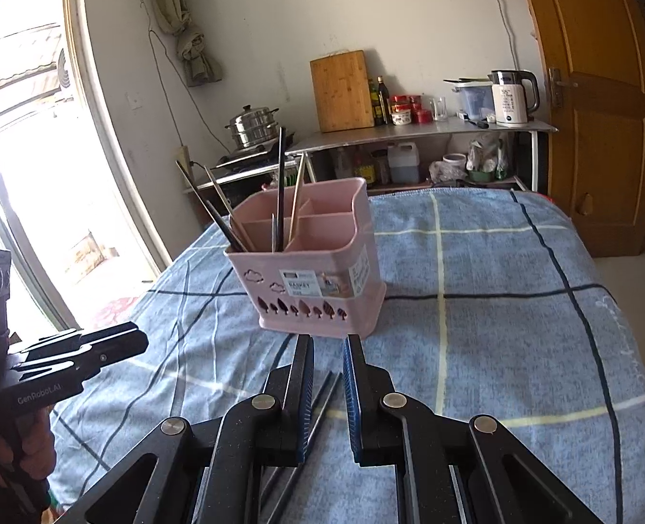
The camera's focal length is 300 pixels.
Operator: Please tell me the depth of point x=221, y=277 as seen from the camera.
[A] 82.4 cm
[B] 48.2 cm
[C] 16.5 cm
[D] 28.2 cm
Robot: B
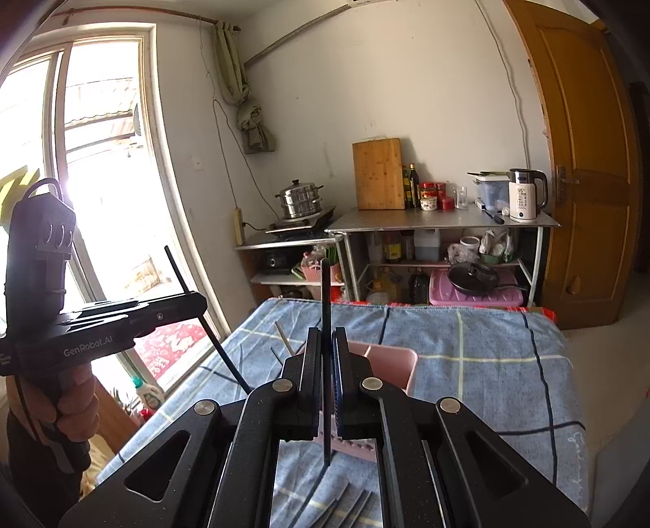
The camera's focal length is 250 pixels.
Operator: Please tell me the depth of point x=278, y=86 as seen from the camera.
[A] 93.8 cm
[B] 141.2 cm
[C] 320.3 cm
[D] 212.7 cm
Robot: B
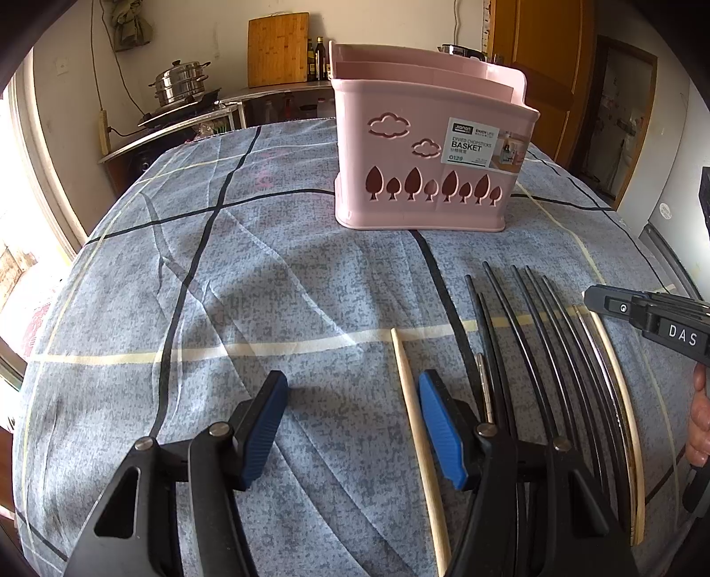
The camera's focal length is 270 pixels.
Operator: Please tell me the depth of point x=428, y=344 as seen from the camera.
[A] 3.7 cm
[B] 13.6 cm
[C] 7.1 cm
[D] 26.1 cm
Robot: B
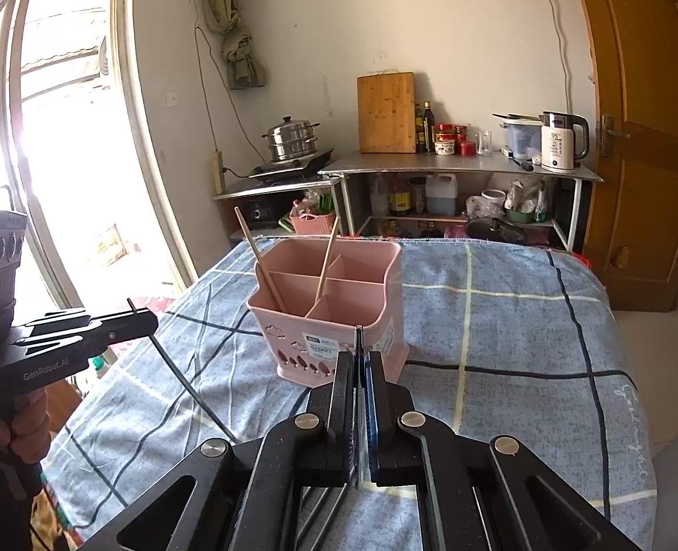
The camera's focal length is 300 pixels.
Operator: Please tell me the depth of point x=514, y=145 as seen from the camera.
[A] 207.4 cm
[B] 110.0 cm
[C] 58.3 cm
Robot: B
